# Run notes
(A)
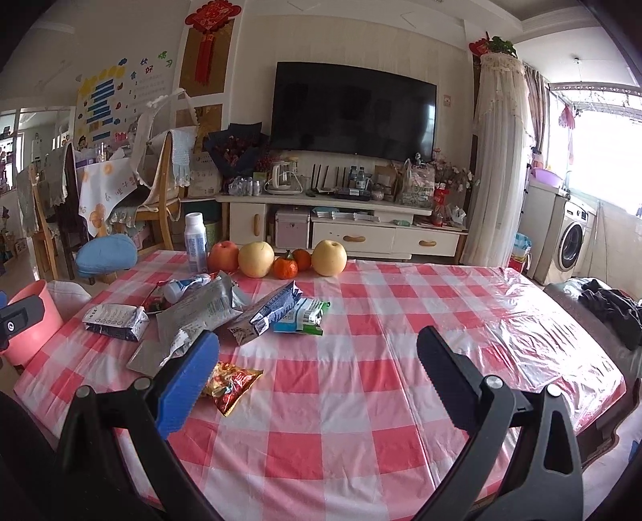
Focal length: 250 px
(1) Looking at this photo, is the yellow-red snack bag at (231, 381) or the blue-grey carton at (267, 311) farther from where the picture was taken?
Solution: blue-grey carton
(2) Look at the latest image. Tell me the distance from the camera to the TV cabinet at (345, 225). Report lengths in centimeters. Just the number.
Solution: 156.5
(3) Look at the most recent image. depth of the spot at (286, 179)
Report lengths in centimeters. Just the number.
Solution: 155.3
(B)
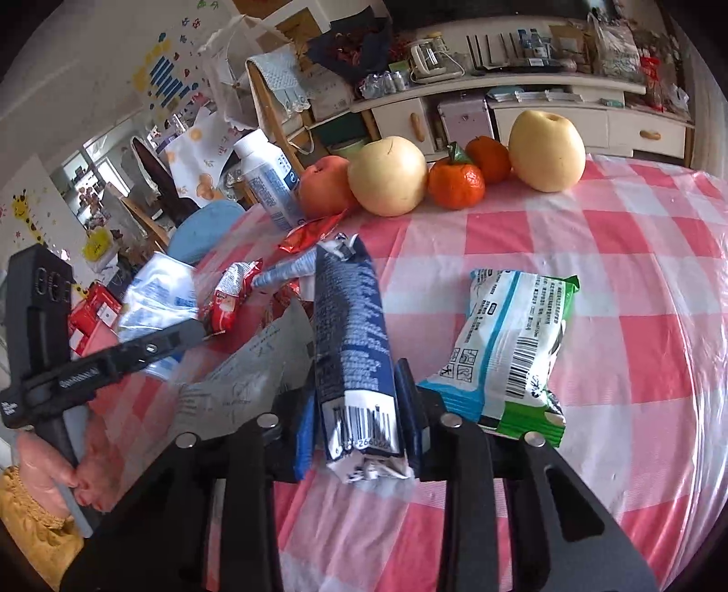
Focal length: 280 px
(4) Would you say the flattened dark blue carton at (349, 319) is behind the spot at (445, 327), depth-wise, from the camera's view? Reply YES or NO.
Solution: NO
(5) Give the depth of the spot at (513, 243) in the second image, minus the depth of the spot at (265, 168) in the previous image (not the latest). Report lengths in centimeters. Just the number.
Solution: -142.0
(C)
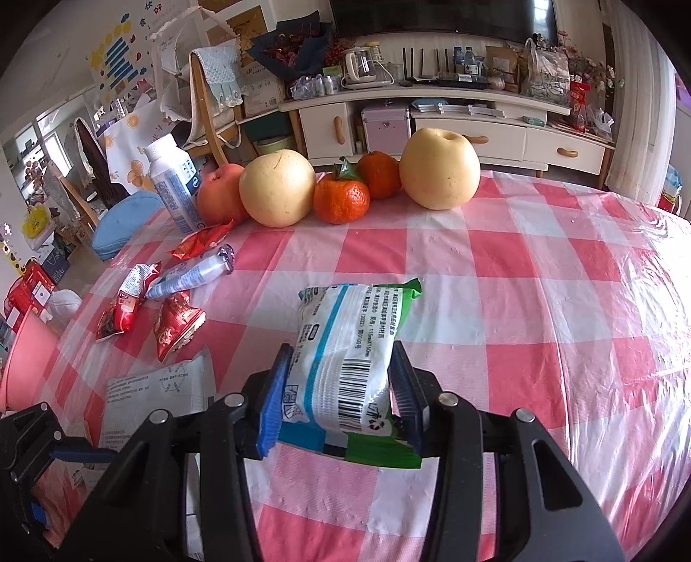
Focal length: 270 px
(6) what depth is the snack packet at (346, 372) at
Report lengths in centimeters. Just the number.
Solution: 9.7
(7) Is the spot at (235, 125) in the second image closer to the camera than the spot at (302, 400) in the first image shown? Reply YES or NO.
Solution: NO
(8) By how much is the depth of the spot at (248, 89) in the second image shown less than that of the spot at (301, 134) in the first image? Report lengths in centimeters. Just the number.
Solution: 45.1
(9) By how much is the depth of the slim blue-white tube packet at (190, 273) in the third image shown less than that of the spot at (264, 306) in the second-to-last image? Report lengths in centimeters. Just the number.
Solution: 5.5
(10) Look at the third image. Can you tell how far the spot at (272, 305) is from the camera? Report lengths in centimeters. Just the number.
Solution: 19.8
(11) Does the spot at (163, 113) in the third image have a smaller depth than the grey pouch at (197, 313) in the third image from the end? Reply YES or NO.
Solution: NO
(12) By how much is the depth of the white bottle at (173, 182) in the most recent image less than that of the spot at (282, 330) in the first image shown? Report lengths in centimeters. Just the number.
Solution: 10.4
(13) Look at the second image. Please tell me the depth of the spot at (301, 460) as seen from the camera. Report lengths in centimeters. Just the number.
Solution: 6.8
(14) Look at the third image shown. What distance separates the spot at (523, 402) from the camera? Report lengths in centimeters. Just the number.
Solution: 11.2
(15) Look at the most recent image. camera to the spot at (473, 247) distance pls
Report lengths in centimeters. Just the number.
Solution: 20.0
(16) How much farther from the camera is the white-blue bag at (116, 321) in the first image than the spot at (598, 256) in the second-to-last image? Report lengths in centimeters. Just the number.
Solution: 14.6
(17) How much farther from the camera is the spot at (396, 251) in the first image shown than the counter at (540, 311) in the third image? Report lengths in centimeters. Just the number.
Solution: 150.4
